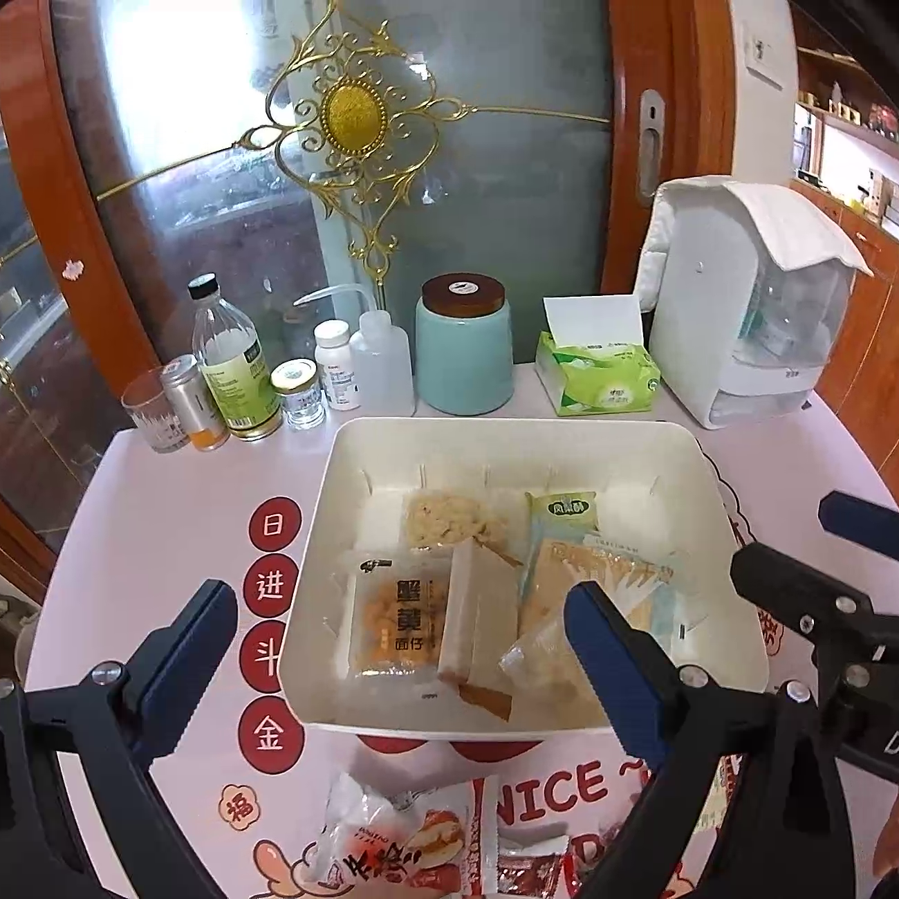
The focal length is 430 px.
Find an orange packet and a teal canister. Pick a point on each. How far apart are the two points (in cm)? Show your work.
Orange packet: pixel (399, 619), depth ≈ 27.9 cm
Teal canister: pixel (465, 346), depth ≈ 40.5 cm
Offset in the image plane ≈ 23.3 cm
Depth offset = 40.5 - 27.9 = 12.6 cm
Total distance = √(offset in the image plane² + depth offset²) = √(23.3² + 12.6²) = 26.5 cm
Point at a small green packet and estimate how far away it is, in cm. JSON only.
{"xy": [563, 511], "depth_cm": 35.3}
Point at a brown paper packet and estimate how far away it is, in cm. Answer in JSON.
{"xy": [478, 619], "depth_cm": 26.4}
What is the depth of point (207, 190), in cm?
35.0
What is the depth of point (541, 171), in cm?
37.5
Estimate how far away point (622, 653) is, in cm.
7.4
